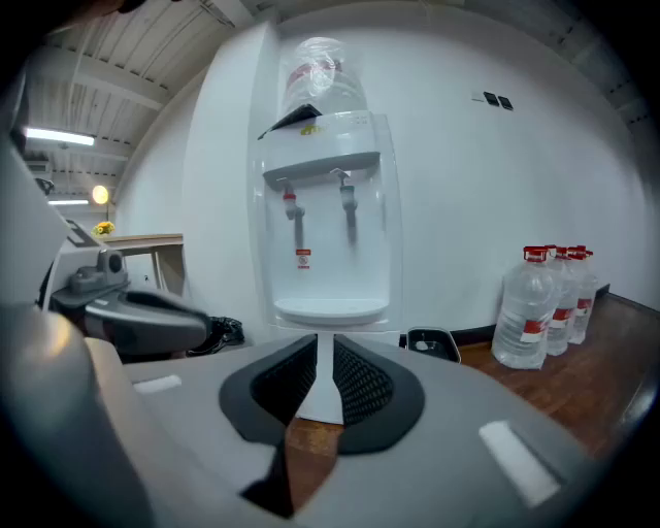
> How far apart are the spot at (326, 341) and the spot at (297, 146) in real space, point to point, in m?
Close to 0.404 m.
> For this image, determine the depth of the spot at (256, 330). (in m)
The camera is 0.585 m from the spot at (256, 330).
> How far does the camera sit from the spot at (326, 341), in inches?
Roughly 12.1 in.
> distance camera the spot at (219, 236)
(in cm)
It's roughly 57.5 cm from the lens.
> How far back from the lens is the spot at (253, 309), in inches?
I'd estimate 22.5 in.
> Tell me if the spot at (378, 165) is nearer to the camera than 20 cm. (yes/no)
no
